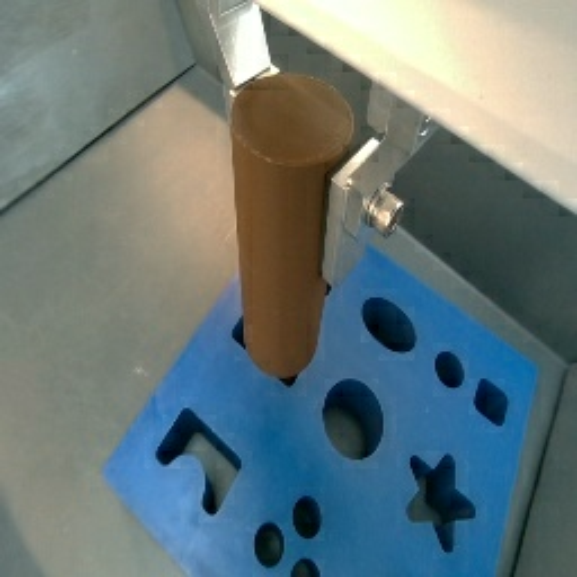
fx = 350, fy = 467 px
**distance camera the point at (102, 125)
Answer in inches. Number only.**
16.2

**distance camera the point at (456, 296)
Answer in inches. Number only.**
13.8

**distance camera the point at (533, 501)
Answer in inches. Number only.**
10.9

**distance camera the point at (483, 458)
Answer in inches. Number only.**
9.5

**distance camera the point at (19, 442)
Answer in inches. Number only.**
10.8

**distance camera the point at (251, 68)
Answer in inches. Number only.**
5.0

**how far away is the point at (131, 483) from the camera in this shot
Answer in inches. Number only.**
8.7

**Next, the distance between the point at (102, 125) and the point at (483, 458). Answer in inches. Number only.**
17.9

